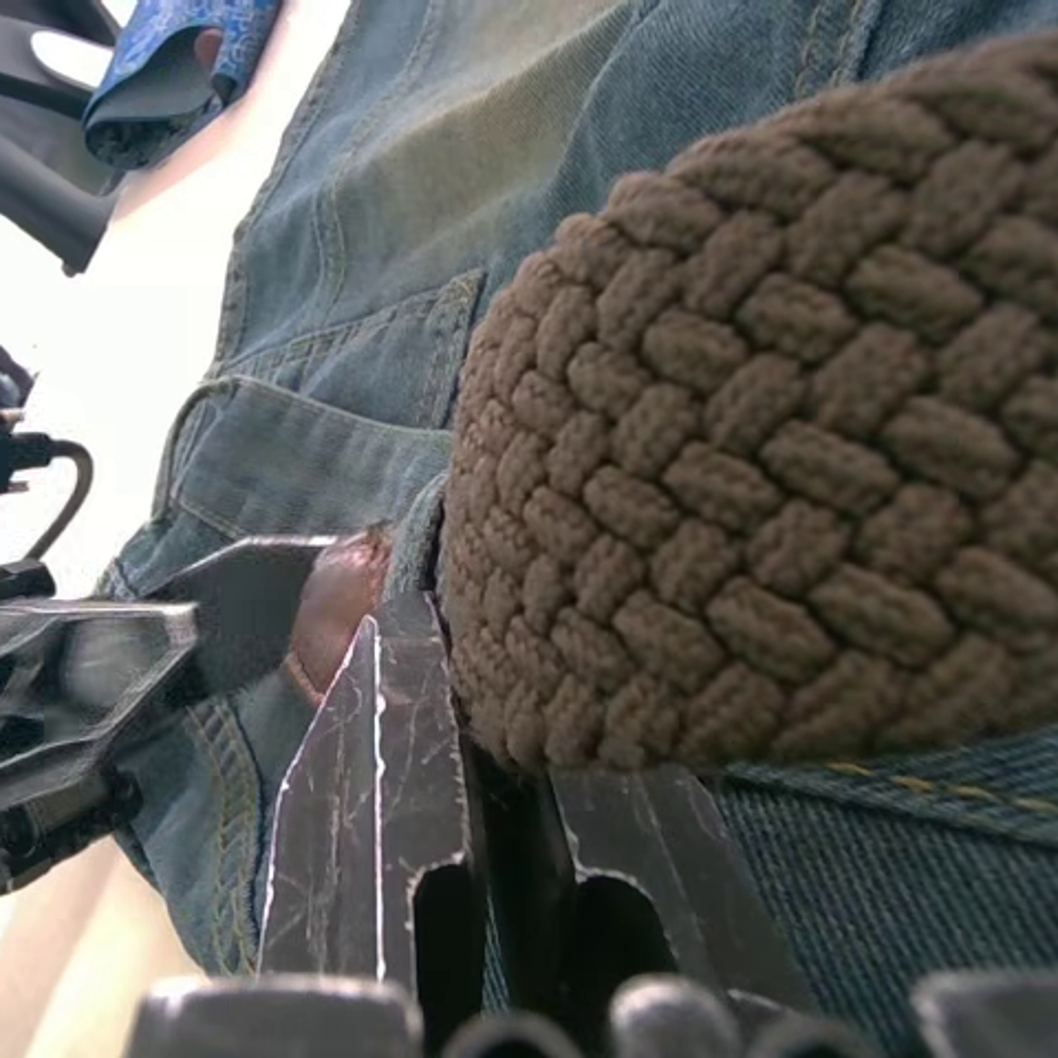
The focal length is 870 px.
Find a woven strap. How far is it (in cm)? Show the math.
Location: (776, 474)
Edge pixels: (772, 120), (772, 757)
Apparent size = 757 - 120 = 637 px
True size: about 4.2 cm
Distance from the camera = focal length * true size / apparent size = 870 * 4.2 / 637 = 5.7 cm
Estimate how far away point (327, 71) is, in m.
0.384
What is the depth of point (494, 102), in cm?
24.1
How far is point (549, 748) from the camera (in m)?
0.064
